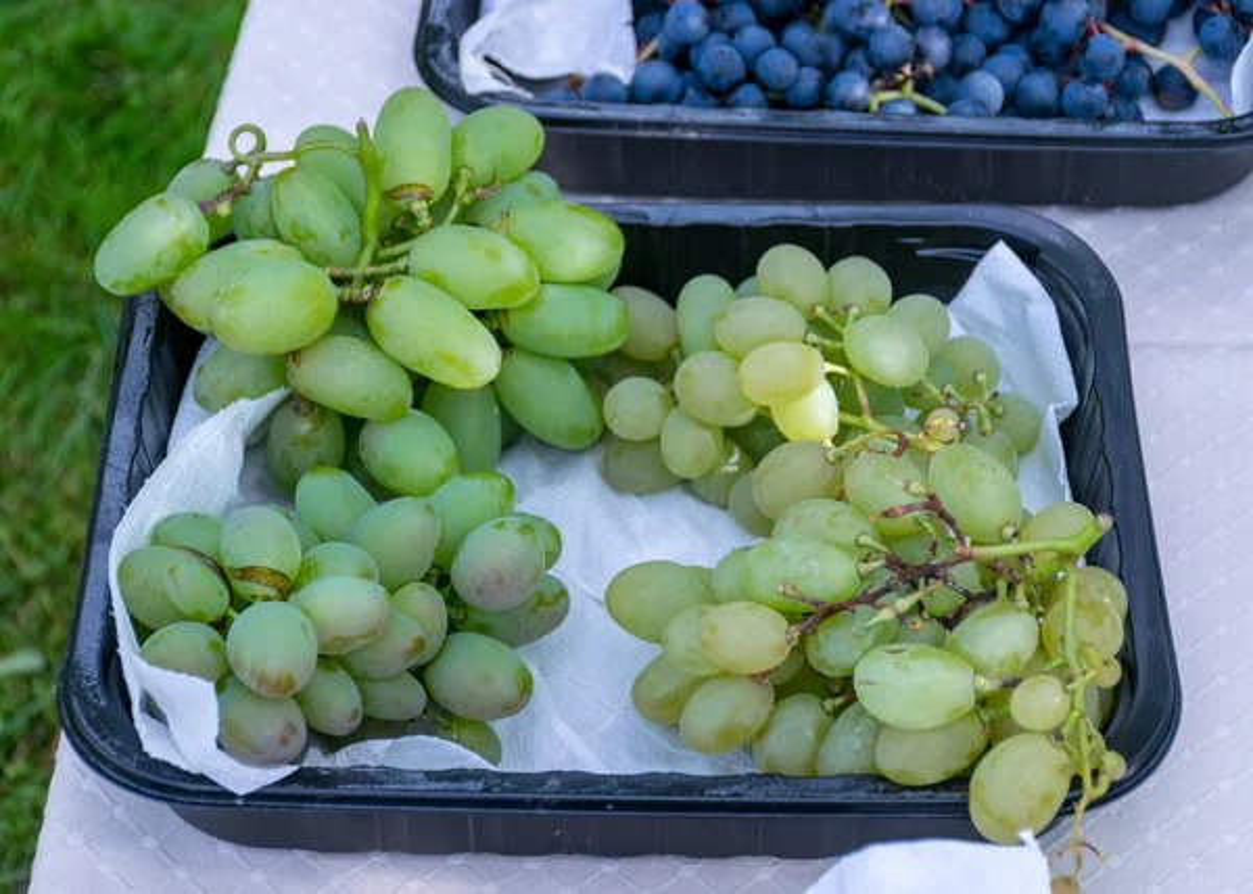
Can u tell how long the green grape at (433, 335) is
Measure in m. About 0.033 m
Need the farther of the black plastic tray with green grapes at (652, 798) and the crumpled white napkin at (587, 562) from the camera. The crumpled white napkin
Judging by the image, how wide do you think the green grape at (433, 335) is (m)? About 0.019 m
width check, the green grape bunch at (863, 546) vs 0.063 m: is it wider Yep
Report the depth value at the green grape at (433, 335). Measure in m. About 0.557 m
